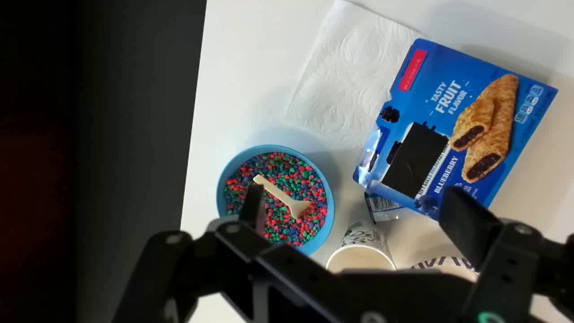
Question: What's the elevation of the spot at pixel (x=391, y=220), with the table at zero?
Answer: 0.0 centimeters

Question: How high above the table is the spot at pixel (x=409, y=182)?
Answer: 4.3 centimeters

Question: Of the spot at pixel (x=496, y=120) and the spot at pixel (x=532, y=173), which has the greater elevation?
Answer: the spot at pixel (x=496, y=120)

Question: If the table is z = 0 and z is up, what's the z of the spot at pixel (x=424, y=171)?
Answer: 4.2 centimeters

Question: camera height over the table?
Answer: 48.7 centimeters

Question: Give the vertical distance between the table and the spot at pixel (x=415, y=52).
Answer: 2.8 centimeters

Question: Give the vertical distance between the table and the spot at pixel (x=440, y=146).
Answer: 4.1 centimeters

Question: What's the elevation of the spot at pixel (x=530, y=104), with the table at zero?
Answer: 3.1 centimeters

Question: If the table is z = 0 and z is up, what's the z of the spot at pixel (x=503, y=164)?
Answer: 4.0 centimeters

